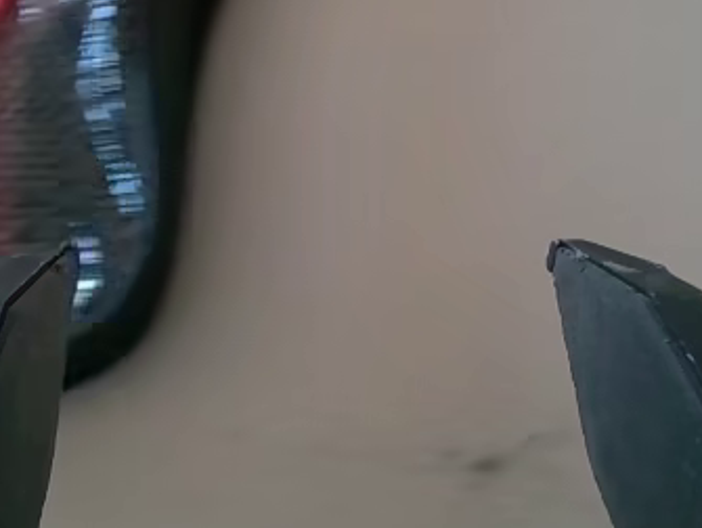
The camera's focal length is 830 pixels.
### In the actual world, the surface at (489,388) is how far from the surface at (621,298)? A rough figure will do. Tell me briefly.
That's roughly 6 centimeters.

### quick q: the surface at (489,388) farther from cam than the surface at (621,298)?
Yes.

### How far off is the surface at (600,304) from the surface at (116,19)? A rough figure will do. Tell me briefly.
Around 15 centimeters.

### Which is nearer in depth, the surface at (503,526) or the surface at (600,304)? Tell me briefly.
The surface at (600,304), I think.

### Distance, the surface at (105,57) to the surface at (503,526)? A rough figure will do. Tell me briefly.
About 14 centimeters apart.

